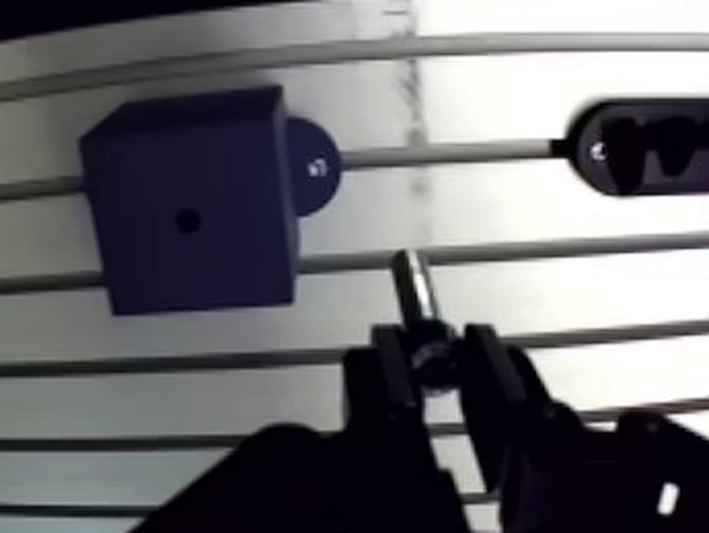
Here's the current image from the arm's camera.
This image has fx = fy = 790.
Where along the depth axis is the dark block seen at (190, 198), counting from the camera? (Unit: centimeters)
approximately 29.1 cm
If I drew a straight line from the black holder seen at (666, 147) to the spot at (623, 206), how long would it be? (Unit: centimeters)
approximately 4.4 cm
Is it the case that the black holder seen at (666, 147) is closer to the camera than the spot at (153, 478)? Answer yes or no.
yes
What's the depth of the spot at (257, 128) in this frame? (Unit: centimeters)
approximately 28.2 cm
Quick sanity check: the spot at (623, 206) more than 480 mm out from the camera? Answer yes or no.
no
